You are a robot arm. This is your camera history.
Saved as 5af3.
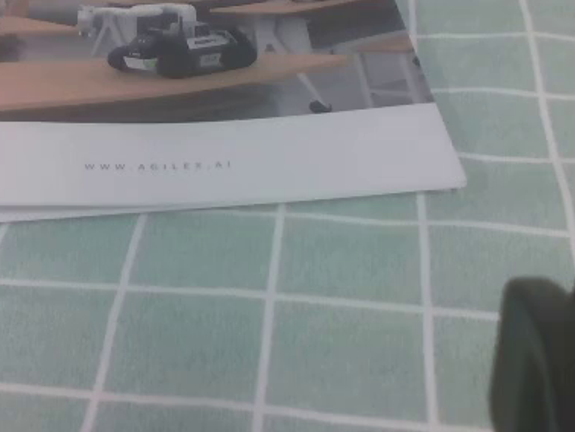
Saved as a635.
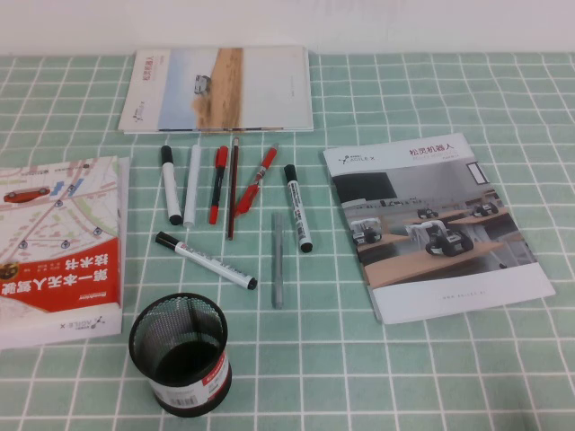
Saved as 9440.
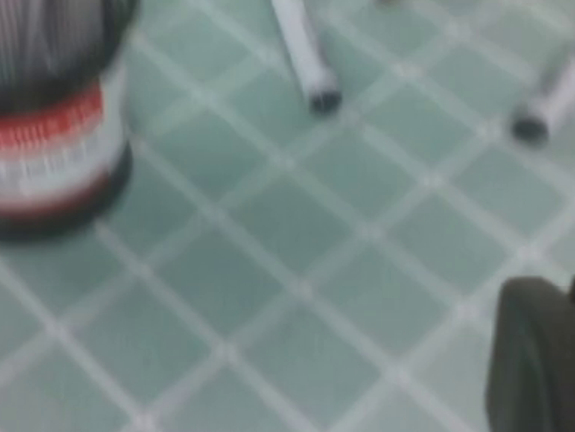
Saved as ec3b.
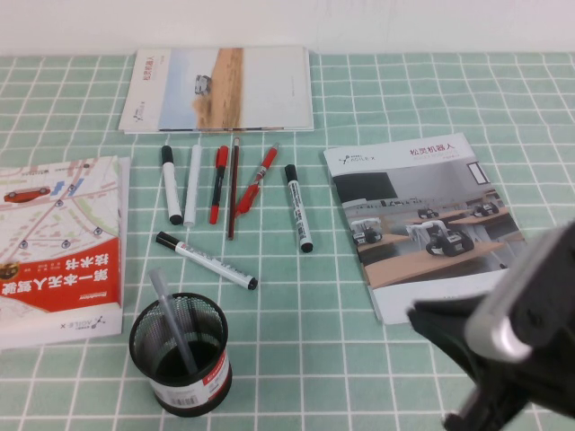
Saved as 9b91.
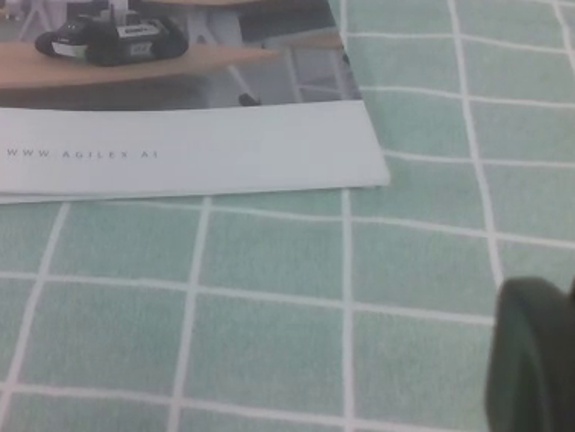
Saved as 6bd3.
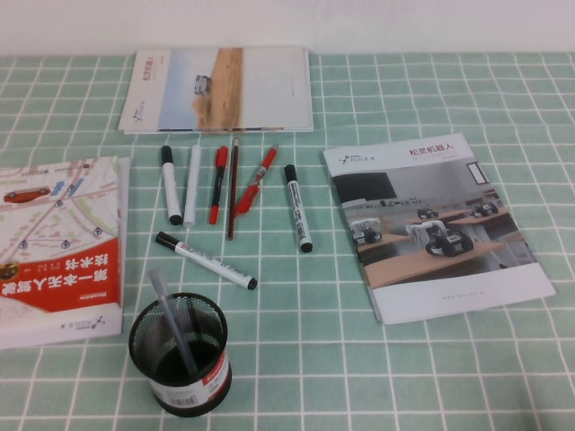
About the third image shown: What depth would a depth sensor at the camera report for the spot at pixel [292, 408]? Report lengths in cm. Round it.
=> 33
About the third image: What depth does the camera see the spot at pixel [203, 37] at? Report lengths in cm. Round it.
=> 43
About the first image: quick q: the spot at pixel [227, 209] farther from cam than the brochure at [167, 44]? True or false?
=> False.
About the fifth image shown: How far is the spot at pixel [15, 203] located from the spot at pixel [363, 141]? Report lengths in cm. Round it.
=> 13
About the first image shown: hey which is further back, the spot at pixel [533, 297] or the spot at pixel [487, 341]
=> spot at pixel [487, 341]
